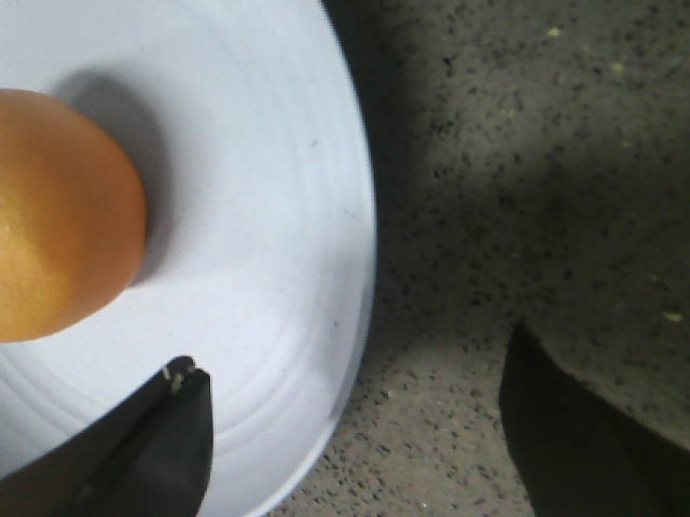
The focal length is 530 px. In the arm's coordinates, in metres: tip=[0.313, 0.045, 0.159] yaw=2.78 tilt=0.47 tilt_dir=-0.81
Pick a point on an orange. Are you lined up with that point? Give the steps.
Orange: at (72, 209)
Going straight down, the gripper lands at: (417, 329)
Error right in the image: about -0.080 m
Error up in the image: about 0.038 m
Image right, in the arm's axes = (cos(yaw), sin(yaw)) = (cos(2.78), sin(2.78)) = (-0.935, 0.354)
Image up, in the arm's axes = (-sin(yaw), cos(yaw)) = (-0.354, -0.935)
Move = error right * image right + error up * image up = -0.080 * (-0.935, 0.354) + 0.038 * (-0.354, -0.935) = (0.061, -0.064) m
Goal = tip + move = (0.313, 0.045) + (0.061, -0.064) = (0.374, -0.019) m
Length of the move = sqrt(0.061^2 + (-0.064)^2) = 0.088 m
Lined up (within 0.02 m)? 0.088 >= 0.02, so no
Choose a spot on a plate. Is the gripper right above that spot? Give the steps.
Plate: at (226, 97)
Going straight down, the gripper lands at: (417, 329)
Error right in the image: about -0.058 m
Error up in the image: about 0.070 m
Image right, in the arm's axes = (cos(yaw), sin(yaw)) = (cos(2.78), sin(2.78)) = (-0.935, 0.354)
Image up, in the arm's axes = (-sin(yaw), cos(yaw)) = (-0.354, -0.935)
Move = error right * image right + error up * image up = -0.058 * (-0.935, 0.354) + 0.070 * (-0.354, -0.935) = (0.029, -0.086) m
Goal = tip + move = (0.313, 0.045) + (0.029, -0.086) = (0.342, -0.041) m
Length of the move = sqrt(0.029^2 + (-0.086)^2) = 0.091 m
Lined up (within 0.02 m)? 0.091 >= 0.02, so no
